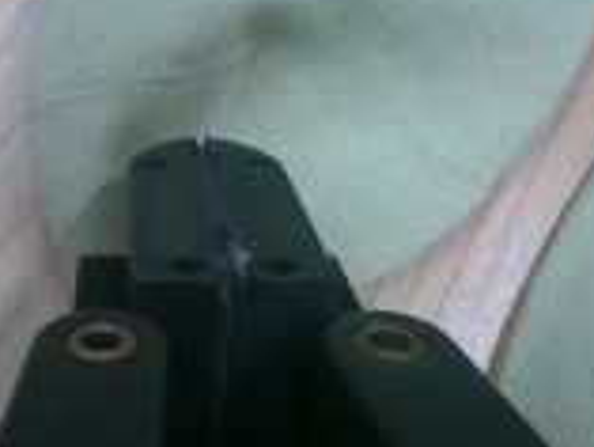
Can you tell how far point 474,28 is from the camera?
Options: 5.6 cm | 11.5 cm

11.5 cm

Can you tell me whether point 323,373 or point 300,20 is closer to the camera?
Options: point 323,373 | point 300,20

point 323,373

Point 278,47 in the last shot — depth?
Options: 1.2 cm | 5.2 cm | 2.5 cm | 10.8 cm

10.8 cm

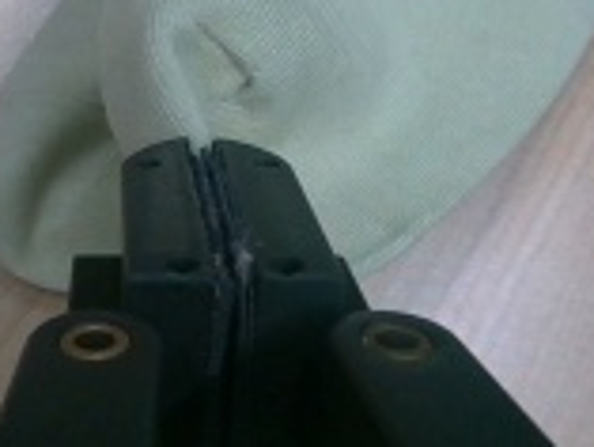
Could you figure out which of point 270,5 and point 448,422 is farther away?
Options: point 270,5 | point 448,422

point 270,5

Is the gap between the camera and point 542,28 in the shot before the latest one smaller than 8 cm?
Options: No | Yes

No

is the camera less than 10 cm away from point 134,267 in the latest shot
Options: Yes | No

Yes

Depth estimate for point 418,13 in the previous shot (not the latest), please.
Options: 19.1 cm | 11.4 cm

11.4 cm

